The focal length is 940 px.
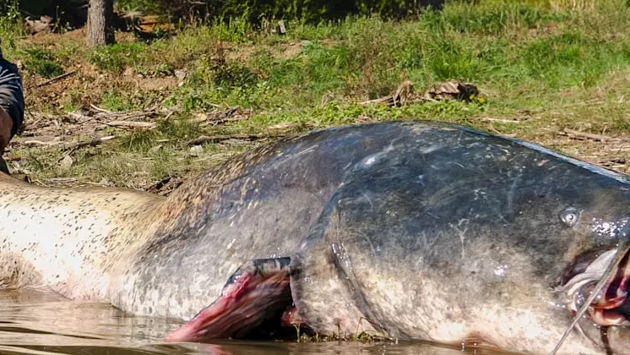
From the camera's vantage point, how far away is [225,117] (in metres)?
9.36

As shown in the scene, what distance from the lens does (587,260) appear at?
2482 mm

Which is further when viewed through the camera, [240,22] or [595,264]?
[240,22]

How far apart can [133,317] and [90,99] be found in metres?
8.95

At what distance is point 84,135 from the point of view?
8153mm

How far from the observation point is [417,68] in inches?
463

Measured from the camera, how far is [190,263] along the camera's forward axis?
10.8 feet

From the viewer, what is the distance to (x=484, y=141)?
300 cm

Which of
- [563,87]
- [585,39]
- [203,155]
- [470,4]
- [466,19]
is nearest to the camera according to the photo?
[203,155]

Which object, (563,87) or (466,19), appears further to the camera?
(466,19)

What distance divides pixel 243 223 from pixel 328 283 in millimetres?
476

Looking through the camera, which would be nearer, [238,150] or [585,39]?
[238,150]

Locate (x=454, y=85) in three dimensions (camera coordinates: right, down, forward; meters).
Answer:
(1.42, -0.93, 9.63)

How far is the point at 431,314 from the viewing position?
2.71 meters

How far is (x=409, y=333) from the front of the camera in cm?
279

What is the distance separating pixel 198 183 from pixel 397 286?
44.5 inches

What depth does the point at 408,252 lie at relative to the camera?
2.74 metres

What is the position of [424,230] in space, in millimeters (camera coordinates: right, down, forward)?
(316, 152, 2737)

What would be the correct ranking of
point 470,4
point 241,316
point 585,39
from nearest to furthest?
point 241,316 → point 585,39 → point 470,4

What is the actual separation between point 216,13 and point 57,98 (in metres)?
7.23

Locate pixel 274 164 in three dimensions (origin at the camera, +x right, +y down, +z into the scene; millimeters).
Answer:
(-144, -46, 3310)

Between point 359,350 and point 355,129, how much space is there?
88 cm

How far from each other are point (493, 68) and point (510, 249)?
908 cm
